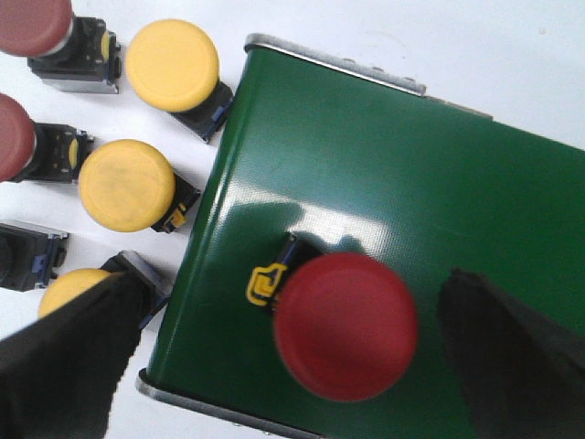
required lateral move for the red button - right
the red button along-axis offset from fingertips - 2.0 cm
